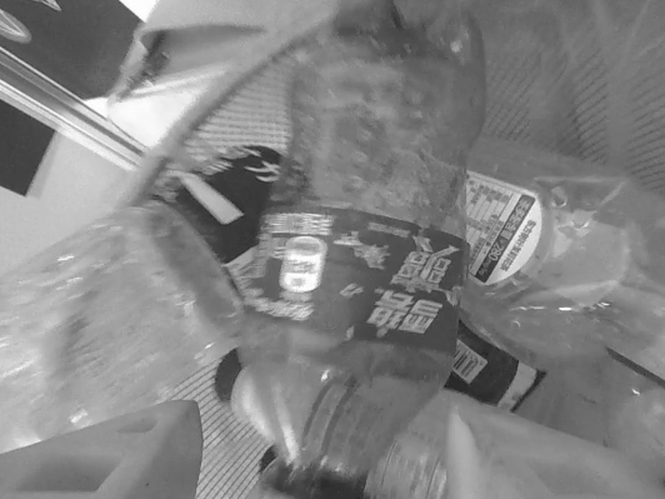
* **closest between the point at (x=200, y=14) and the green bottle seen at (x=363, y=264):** the green bottle seen at (x=363, y=264)
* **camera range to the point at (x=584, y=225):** 13.2 centimetres
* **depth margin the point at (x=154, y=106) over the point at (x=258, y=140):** 14.2 centimetres
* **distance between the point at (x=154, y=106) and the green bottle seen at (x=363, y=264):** 29.0 centimetres
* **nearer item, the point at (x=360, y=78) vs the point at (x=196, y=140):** the point at (x=360, y=78)
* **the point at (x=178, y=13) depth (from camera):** 32.4 centimetres
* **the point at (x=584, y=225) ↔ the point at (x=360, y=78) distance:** 7.2 centimetres
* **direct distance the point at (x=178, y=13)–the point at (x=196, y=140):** 17.4 centimetres
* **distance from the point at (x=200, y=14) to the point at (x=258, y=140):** 15.5 centimetres
